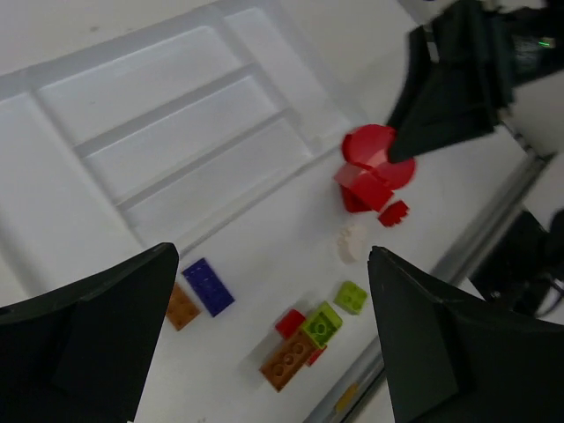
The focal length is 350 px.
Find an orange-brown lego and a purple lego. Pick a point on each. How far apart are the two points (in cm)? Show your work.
Orange-brown lego: pixel (298, 348), depth ≈ 39.1 cm
Purple lego: pixel (200, 275), depth ≈ 39.7 cm
Gap across the image ≈ 13.9 cm
Depth gap = 39.7 − 39.1 = 0.6 cm
Total distance = √(gap across the image² + depth gap²) = √(13.9² + 0.6²) = 13.9 cm
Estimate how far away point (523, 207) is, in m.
0.602
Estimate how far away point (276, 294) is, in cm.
42.7
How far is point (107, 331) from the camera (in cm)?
9.3
